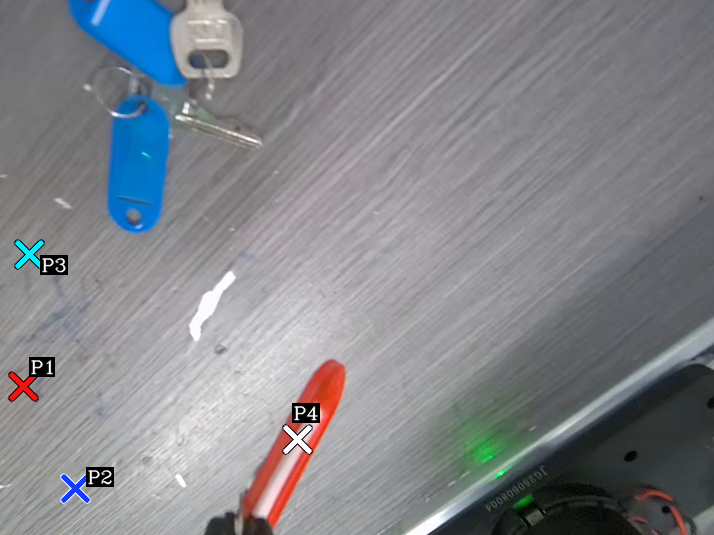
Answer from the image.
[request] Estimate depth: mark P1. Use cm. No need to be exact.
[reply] 17 centimeters
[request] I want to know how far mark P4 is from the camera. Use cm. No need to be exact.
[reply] 10 centimeters
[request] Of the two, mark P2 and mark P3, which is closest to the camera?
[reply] mark P3
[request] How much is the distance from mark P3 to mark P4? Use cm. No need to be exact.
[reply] 14 centimeters
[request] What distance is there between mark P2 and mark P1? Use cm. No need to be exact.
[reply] 6 centimeters
